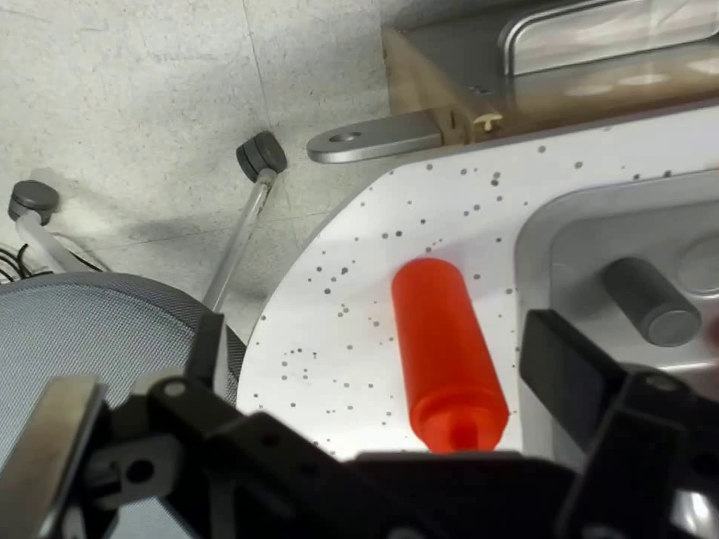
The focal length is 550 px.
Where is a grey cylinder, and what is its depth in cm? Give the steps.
Position in the image: (654, 305)
Edge pixels: (611, 264), (687, 341)
Span in the image = √((687 - 611)² + (341 - 264)²) = 108 px
Actual span ≈ 5.8 cm
Distance from the camera = focal length · actual span / span in the image = 550 · 5.8 / 108 = 29.5 cm
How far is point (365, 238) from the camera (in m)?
0.255
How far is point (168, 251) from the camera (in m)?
0.895
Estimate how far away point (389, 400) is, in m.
0.299
